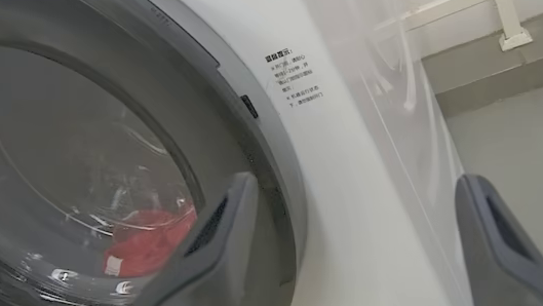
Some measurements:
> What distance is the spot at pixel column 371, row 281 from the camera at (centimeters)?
About 47.2 cm
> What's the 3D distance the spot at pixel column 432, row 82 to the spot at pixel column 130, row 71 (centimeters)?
About 102.6 cm
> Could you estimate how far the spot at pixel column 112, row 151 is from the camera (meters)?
About 0.563 m
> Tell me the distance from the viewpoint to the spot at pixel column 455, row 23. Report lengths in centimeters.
About 132.6 cm
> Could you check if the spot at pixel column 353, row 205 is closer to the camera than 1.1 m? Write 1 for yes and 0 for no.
1
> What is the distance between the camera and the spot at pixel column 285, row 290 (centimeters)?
About 43.3 cm
